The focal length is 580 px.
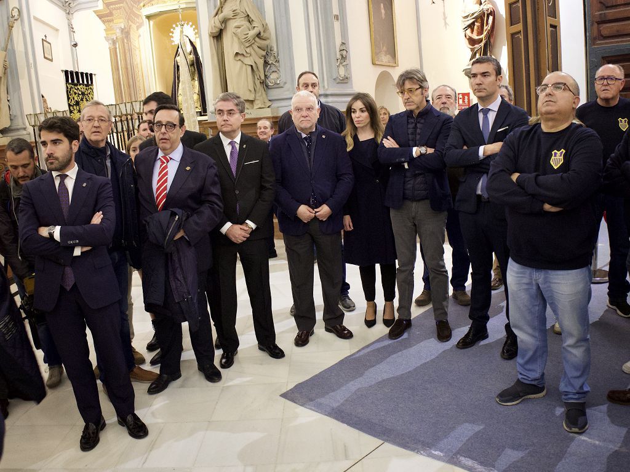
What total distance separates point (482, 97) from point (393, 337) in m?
1.65

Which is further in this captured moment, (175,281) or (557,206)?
(175,281)

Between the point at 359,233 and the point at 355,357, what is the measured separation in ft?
2.87

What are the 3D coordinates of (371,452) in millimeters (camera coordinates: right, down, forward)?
(257, 980, 2605)

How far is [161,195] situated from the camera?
3.28 metres

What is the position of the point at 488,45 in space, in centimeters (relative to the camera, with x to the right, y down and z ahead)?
(320, -352, 1066)

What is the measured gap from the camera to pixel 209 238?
3.52 metres

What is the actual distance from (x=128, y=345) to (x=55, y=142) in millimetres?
1341

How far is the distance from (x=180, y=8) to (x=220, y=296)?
38.4 ft

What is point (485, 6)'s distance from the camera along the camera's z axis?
34.0 ft

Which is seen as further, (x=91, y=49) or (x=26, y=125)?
(x=91, y=49)

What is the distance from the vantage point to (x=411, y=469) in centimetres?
245

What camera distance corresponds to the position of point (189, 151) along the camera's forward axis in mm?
3363

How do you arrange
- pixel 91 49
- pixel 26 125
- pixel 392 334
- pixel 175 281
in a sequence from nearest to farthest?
pixel 175 281, pixel 392 334, pixel 26 125, pixel 91 49

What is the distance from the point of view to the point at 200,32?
9000 millimetres

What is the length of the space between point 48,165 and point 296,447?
1783 mm

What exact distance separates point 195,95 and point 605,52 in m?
8.22

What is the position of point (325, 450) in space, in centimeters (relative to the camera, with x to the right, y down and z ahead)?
(5, 99, 265)

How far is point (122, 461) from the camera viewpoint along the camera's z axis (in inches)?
106

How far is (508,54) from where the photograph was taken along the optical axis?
6.71m

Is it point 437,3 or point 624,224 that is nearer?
point 624,224

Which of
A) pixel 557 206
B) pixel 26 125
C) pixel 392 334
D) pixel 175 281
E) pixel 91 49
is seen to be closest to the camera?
pixel 557 206

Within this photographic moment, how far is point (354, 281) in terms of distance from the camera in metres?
5.43
